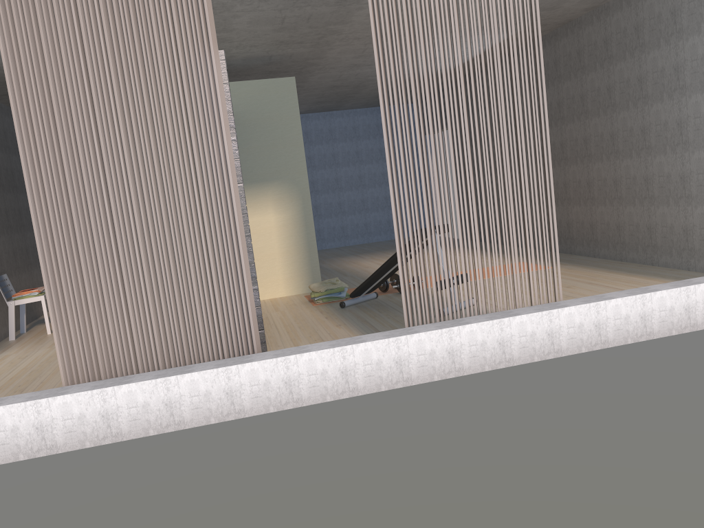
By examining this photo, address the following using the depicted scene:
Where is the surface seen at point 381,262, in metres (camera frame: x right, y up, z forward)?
(0.45, 0.03, 9.34)

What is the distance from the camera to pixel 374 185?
12.7 meters

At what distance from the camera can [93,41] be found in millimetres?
3328

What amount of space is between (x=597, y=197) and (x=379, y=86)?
4322mm

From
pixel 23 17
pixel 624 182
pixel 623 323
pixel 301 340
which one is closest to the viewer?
pixel 23 17

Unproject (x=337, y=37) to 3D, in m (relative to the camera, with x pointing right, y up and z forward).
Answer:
(-0.16, 2.41, 6.48)

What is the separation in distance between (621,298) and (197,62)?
2.98 meters

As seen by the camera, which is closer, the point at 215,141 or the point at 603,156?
the point at 215,141

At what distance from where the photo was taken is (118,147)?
3389 millimetres

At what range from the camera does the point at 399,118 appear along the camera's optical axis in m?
3.74

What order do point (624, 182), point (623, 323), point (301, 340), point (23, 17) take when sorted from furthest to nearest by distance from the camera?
point (624, 182)
point (301, 340)
point (623, 323)
point (23, 17)

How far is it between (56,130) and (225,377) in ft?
5.39

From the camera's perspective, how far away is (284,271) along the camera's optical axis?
7201 mm

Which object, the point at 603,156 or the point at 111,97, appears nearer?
the point at 111,97

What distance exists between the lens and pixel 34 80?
328 centimetres

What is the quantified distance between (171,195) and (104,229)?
1.36ft

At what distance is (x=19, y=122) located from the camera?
10.8 ft

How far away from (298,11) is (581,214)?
417 cm

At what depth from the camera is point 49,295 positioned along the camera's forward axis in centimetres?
339

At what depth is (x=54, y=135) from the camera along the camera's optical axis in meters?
3.31

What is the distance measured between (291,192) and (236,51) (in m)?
1.65

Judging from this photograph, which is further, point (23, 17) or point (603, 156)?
point (603, 156)

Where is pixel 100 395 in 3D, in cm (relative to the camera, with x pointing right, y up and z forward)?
(-136, -71, 329)
